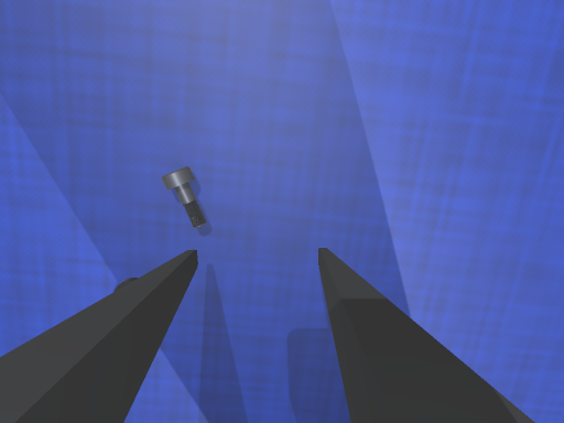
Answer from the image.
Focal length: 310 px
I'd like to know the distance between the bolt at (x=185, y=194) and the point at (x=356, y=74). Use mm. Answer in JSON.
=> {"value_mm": 79}
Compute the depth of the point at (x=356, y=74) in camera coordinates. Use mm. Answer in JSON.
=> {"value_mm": 117}
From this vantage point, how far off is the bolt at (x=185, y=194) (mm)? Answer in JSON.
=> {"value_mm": 118}
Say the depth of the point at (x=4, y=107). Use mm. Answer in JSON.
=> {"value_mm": 118}
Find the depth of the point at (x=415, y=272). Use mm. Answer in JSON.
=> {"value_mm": 135}
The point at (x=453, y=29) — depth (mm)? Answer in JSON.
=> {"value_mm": 114}
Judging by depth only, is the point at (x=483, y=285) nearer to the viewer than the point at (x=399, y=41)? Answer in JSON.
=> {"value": false}
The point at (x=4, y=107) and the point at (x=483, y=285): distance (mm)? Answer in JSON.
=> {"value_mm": 208}
